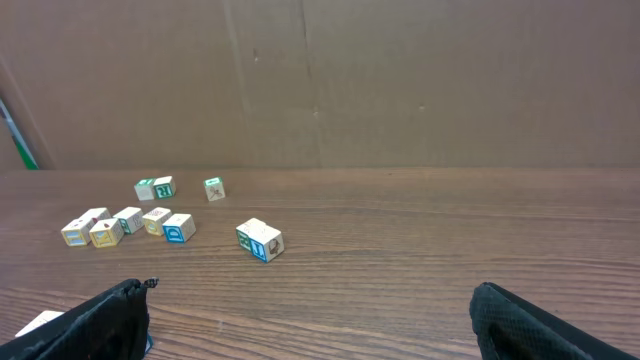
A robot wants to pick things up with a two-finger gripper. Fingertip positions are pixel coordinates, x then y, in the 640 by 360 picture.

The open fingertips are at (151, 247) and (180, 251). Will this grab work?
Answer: No

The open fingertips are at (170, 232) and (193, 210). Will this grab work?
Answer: No

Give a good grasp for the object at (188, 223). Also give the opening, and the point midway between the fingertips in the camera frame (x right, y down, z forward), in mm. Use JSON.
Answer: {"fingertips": [[155, 247], [207, 223]], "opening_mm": 79, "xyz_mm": [-198, 82, 476]}

